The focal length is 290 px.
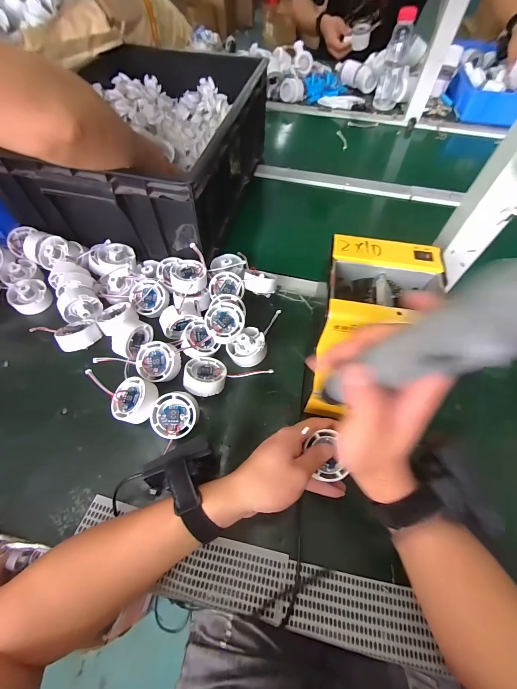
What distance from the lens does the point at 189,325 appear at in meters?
0.416

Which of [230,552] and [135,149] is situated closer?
[230,552]

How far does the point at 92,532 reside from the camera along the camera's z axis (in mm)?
276

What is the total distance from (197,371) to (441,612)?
0.325 meters

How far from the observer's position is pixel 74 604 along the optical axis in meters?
0.243

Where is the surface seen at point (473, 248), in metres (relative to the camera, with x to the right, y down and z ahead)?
(0.257, -0.115, 0.353)

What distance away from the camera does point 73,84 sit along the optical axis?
0.781 feet

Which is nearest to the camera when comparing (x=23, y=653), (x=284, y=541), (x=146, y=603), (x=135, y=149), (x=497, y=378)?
(x=23, y=653)

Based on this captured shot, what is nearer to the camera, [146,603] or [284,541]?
[284,541]

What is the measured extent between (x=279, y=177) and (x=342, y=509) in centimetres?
68.2

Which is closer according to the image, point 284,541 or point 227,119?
point 284,541

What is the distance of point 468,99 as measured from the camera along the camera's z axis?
2.839ft

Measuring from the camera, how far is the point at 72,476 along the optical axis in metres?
0.351

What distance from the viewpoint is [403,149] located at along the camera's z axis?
34.66 inches

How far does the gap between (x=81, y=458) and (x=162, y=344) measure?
0.553ft

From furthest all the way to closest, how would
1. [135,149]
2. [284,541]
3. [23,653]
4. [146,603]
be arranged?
[146,603] > [135,149] > [284,541] > [23,653]

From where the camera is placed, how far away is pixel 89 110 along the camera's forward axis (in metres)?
0.256

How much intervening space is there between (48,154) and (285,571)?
435 millimetres

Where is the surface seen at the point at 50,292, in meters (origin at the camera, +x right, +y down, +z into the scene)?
(-0.333, -0.084, 0.473)

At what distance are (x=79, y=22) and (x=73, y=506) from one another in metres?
0.846

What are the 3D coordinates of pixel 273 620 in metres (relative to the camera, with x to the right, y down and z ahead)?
(0.014, 0.263, 0.281)

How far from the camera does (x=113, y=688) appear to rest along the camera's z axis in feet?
2.615

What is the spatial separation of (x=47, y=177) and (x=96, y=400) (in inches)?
12.64
